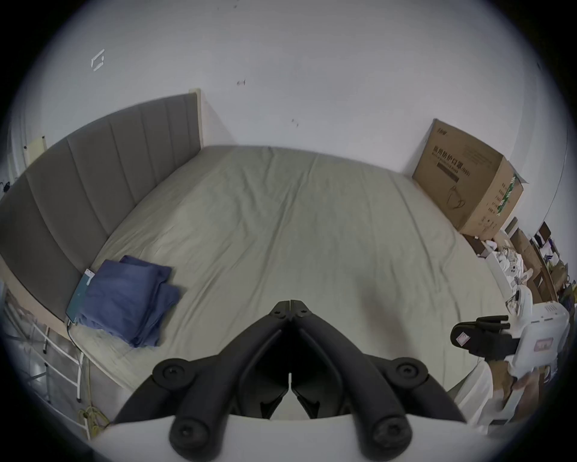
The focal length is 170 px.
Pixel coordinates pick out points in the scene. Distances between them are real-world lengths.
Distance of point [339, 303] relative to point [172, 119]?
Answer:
approximately 37 inches
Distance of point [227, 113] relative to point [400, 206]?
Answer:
approximately 42 inches
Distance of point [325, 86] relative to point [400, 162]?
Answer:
approximately 29 inches
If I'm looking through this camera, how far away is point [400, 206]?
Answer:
approximately 25 inches
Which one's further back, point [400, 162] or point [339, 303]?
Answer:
point [400, 162]
